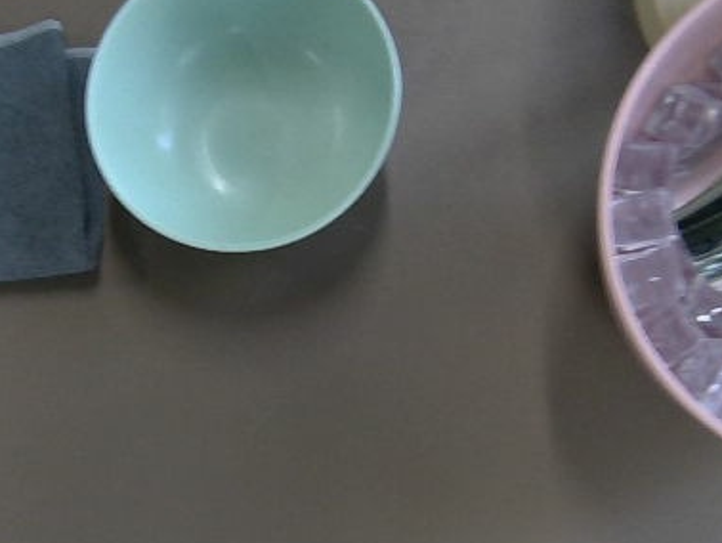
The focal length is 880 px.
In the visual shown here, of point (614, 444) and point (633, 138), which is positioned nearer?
point (633, 138)

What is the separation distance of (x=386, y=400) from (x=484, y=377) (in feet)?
0.151

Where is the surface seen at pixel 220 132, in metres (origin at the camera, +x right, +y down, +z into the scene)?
(-0.066, -0.065, 0.420)

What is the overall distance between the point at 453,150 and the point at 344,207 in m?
0.068

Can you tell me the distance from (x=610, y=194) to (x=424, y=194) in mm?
103

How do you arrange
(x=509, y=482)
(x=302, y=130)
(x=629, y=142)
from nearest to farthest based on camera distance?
(x=629, y=142) → (x=509, y=482) → (x=302, y=130)

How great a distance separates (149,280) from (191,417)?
0.070 m

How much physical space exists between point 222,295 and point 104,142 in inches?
3.57

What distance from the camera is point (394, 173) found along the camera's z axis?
16.80 inches

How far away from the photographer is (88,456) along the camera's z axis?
1.344ft

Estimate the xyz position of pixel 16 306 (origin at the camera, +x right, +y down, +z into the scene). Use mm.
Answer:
(-168, 17, 424)

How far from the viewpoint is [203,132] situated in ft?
1.368

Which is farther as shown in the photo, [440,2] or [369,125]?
[440,2]

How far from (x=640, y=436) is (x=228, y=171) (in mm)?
225

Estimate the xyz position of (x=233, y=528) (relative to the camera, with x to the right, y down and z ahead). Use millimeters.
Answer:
(-59, 119, 401)

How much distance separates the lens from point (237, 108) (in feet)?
1.394

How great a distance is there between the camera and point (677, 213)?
36.2 cm

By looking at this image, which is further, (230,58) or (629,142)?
(230,58)

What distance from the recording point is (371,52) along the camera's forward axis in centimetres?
39.8

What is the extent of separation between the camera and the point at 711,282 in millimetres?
351

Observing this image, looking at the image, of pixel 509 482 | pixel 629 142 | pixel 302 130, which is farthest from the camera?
pixel 302 130

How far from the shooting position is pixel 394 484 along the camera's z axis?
40.1cm

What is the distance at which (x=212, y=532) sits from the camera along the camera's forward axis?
401mm
